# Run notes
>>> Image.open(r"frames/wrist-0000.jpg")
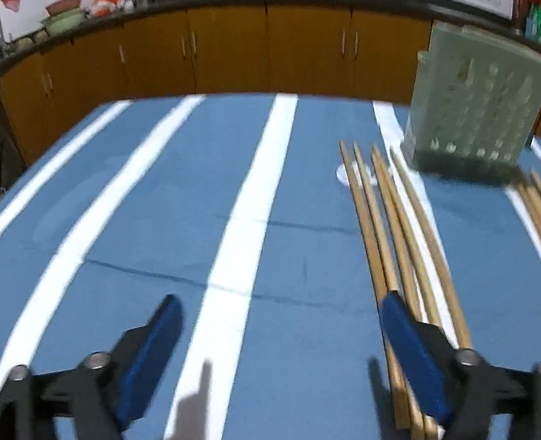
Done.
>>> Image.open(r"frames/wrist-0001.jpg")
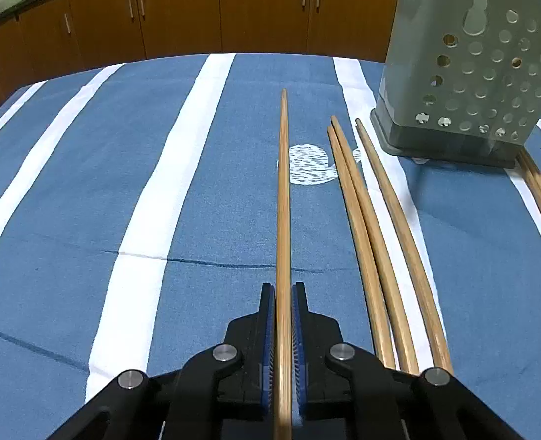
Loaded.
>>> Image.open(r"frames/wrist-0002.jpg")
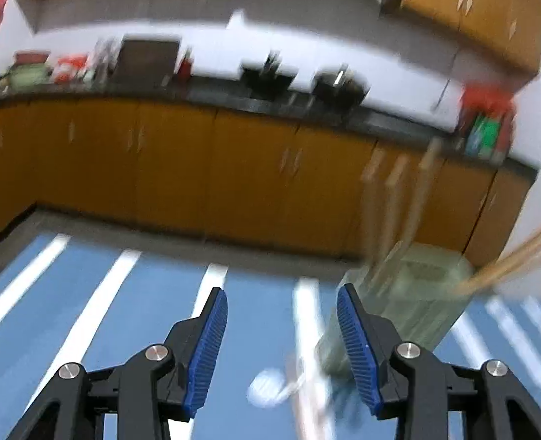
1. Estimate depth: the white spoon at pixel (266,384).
28.6 cm.
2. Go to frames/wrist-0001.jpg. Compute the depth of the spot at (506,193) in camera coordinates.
17.6 cm.
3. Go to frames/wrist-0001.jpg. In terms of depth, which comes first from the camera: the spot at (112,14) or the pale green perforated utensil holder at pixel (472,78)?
The pale green perforated utensil holder at pixel (472,78).
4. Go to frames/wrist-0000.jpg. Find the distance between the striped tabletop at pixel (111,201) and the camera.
24.6 cm.
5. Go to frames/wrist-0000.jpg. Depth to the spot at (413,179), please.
26.2 cm.
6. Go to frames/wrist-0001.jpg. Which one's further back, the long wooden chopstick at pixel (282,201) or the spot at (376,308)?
The long wooden chopstick at pixel (282,201).
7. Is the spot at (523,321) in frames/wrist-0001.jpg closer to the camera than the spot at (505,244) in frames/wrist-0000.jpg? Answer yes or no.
Yes.
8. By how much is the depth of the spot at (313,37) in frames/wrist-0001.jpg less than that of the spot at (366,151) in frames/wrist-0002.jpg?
21.2 cm.
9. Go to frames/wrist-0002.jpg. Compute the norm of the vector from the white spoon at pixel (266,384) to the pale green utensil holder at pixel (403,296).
16.7 cm.
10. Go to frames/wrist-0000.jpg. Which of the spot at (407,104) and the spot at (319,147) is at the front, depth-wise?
The spot at (319,147).
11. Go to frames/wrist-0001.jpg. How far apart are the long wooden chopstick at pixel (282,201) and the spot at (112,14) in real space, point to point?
147.2 cm.
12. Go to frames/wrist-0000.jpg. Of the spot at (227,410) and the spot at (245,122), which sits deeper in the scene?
The spot at (245,122).
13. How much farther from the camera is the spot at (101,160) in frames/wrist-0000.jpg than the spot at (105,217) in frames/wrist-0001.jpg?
14.2 cm.
